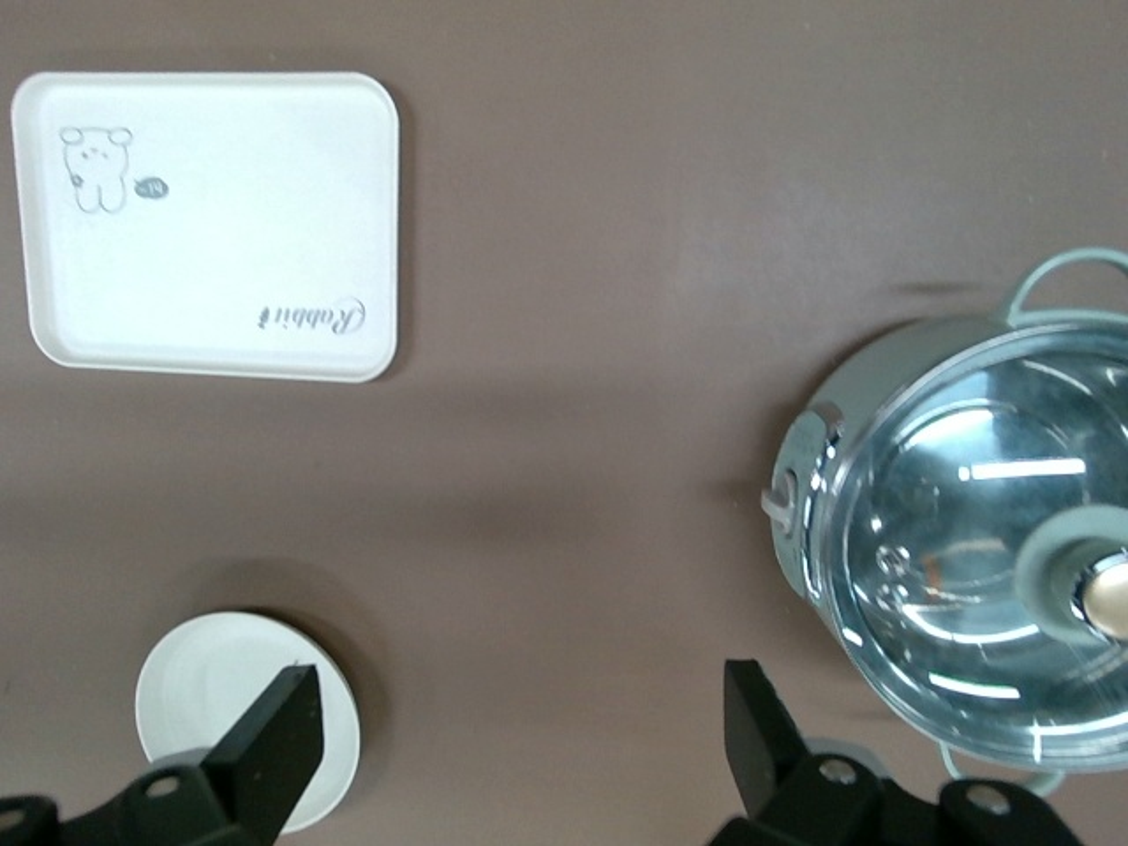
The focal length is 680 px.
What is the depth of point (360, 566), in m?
0.550
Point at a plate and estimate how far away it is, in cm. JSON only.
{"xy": [208, 215], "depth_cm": 52.0}
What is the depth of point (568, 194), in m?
0.486
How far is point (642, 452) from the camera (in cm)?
50.5
